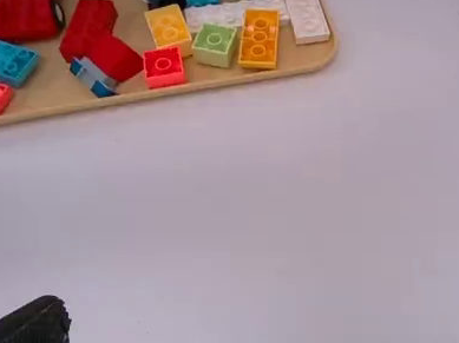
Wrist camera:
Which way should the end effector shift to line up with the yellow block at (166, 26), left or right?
Hmm, left.
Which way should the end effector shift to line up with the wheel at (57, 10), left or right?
Hmm, left.
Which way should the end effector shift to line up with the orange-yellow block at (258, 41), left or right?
Hmm, left.
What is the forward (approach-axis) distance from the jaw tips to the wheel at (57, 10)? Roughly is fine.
Approx. 37 cm.
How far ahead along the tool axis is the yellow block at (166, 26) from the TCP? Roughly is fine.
35 cm along the approach axis.
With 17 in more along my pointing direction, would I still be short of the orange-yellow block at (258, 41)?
no
